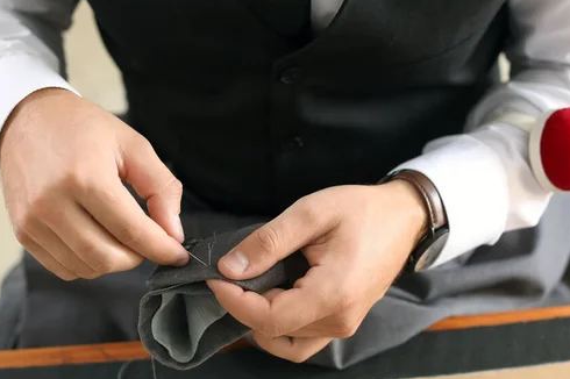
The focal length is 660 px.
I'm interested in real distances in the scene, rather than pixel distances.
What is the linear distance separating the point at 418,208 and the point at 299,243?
0.13 m

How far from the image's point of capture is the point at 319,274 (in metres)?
0.49

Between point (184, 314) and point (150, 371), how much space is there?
0.10m

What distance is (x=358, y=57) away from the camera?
59cm

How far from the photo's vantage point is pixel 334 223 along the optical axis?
1.65 ft

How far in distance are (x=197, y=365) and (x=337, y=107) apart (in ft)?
0.89

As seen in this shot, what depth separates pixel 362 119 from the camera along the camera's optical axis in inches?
25.7

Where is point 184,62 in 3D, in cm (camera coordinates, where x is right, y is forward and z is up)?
(-9, 62, 12)

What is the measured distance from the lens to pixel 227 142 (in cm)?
68

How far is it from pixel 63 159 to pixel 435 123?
1.34 ft

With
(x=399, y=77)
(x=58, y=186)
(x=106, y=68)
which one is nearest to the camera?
(x=58, y=186)

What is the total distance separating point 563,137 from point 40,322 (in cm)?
53

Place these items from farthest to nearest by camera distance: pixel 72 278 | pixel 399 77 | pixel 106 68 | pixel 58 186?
pixel 106 68, pixel 399 77, pixel 72 278, pixel 58 186

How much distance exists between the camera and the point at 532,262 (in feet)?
2.22

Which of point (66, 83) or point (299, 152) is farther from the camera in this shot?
point (299, 152)

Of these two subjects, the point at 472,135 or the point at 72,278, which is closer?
the point at 72,278

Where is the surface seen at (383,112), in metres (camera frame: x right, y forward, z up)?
(0.10, 0.66, 0.08)

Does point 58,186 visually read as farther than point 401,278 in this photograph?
No

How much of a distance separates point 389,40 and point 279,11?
10 cm

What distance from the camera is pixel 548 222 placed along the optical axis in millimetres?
710

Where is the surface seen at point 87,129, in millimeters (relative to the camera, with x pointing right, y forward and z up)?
(-138, 464, 42)

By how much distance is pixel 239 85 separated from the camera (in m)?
0.62

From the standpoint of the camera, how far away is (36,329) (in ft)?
2.17
